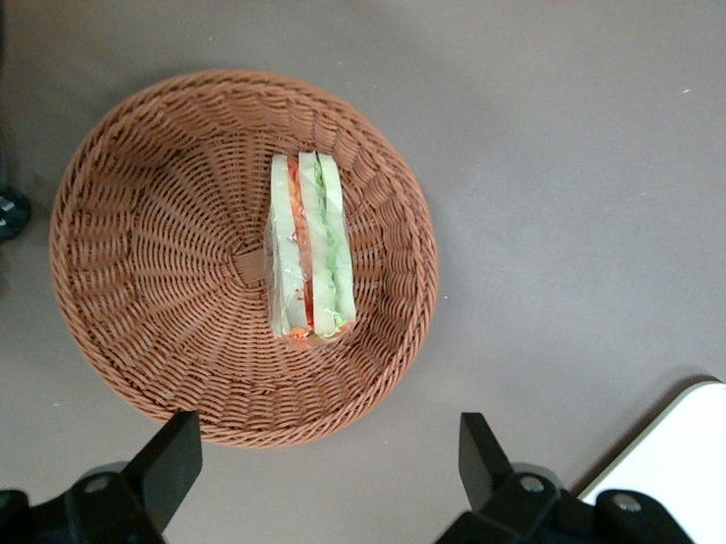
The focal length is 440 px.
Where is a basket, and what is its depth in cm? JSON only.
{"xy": [136, 273], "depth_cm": 37.6}
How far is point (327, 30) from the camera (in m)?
0.341
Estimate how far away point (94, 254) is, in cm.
34.8
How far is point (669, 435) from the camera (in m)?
0.415
